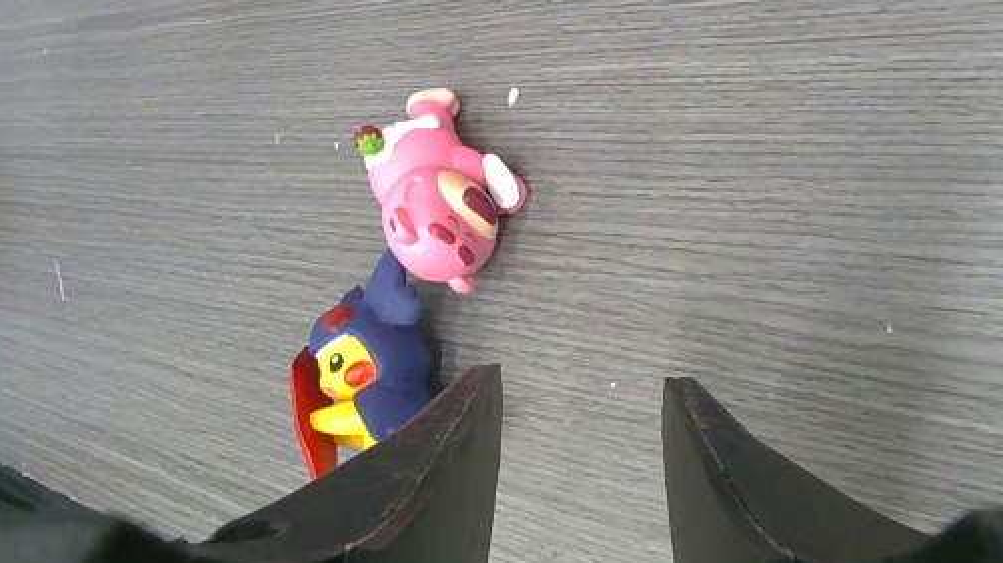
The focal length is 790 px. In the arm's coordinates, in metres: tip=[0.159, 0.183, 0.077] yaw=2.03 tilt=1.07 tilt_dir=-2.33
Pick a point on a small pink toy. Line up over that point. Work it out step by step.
Small pink toy: pixel (440, 192)
Going straight down, the gripper lands at: (717, 391)
Error right in the picture ≈ -0.069 m
Error up in the picture ≈ 0.055 m
Picture right, in the arm's axes = (cos(yaw), sin(yaw)) = (cos(2.03), sin(2.03)) = (-0.443, 0.896)
Picture up, in the arm's axes = (-sin(yaw), cos(yaw)) = (-0.896, -0.443)
Move = error right × picture right + error up × picture up = -0.069 × (-0.443, 0.896) + 0.055 × (-0.896, -0.443) = (-0.019, -0.086) m
New position = tip + move = (0.159, 0.183) + (-0.019, -0.086) = (0.140, 0.097) m
Length of the move = √((-0.019)² + (-0.086)²) = 0.088 m
Lined up before the move (within 0.02 m)? 0.088 ≥ 0.02, so no
